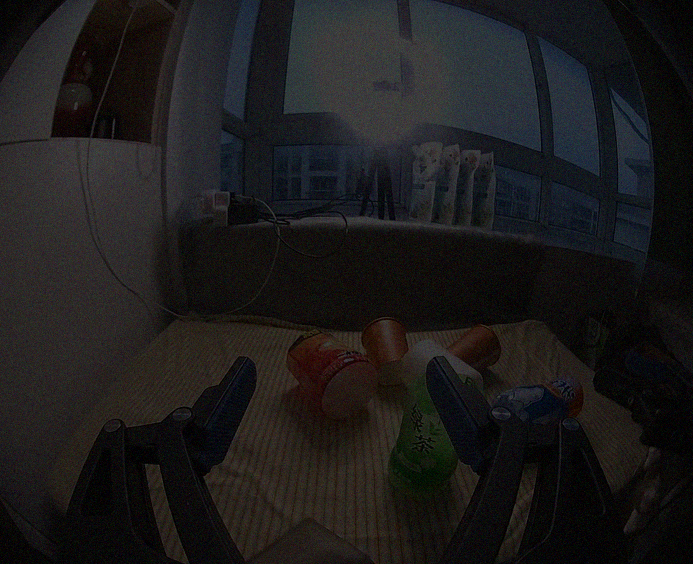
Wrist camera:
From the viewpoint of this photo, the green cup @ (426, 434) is 16.2 cm away.
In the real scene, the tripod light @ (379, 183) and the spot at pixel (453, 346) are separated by 40.8 cm, point to point.
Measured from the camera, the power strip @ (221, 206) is 48.4 cm away.
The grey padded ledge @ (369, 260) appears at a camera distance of 50.8 cm.
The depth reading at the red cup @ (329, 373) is 26.6 cm.
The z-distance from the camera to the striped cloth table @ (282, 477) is 20.9 cm.
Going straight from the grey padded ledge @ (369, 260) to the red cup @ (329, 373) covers 28.7 cm.
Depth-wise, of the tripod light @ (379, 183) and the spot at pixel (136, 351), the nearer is the spot at pixel (136, 351).
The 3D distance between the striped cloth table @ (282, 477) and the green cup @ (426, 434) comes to 15.2 cm.
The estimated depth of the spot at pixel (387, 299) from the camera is 53.2 cm.
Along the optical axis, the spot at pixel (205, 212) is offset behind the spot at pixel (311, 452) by 23.8 cm.
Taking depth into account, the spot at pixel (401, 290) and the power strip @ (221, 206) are 40.3 cm apart.
